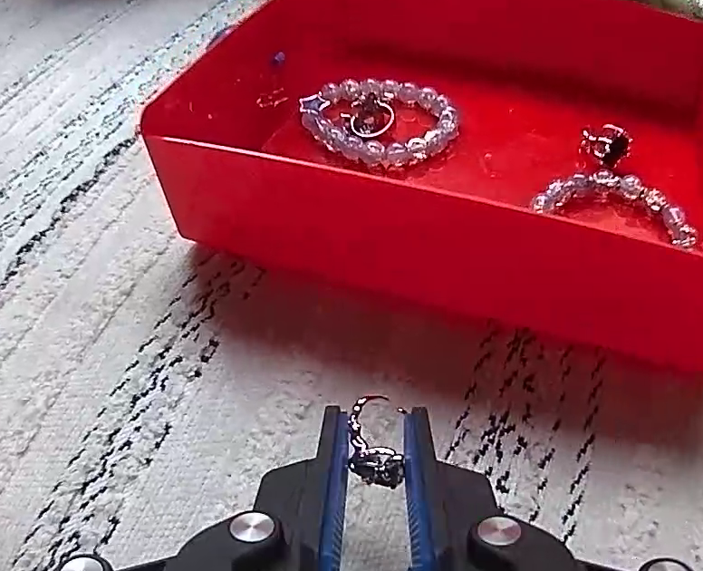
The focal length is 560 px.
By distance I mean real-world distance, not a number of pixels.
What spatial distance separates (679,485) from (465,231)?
0.323ft

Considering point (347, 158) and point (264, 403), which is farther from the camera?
point (347, 158)

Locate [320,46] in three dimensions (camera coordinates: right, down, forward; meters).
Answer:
(-0.017, -0.121, 0.266)

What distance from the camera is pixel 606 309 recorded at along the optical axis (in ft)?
0.482

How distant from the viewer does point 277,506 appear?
0.089 meters

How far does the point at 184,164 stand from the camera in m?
0.167

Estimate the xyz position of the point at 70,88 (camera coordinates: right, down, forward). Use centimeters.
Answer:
(-18.1, -12.5, 30.9)

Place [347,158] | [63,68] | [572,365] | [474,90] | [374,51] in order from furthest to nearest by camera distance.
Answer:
[63,68], [374,51], [474,90], [347,158], [572,365]

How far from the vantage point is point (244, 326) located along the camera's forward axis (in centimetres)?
18.2

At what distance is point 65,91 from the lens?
306 millimetres

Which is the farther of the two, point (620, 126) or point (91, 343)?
point (620, 126)

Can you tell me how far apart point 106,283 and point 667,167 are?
0.796ft

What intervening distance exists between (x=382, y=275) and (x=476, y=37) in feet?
0.543

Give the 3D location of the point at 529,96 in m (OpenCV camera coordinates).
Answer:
(0.088, -0.094, 0.257)

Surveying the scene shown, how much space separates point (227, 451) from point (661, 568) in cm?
12.1

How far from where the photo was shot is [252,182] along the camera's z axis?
0.161 meters

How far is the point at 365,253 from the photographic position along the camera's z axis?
0.550 feet

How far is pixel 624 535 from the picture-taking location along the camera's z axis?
128 mm

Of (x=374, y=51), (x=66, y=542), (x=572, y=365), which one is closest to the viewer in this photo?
(x=66, y=542)

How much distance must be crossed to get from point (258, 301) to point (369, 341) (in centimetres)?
4.1

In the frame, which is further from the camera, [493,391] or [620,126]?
[620,126]

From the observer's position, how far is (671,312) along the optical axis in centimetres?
13.7

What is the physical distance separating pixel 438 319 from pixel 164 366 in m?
0.091
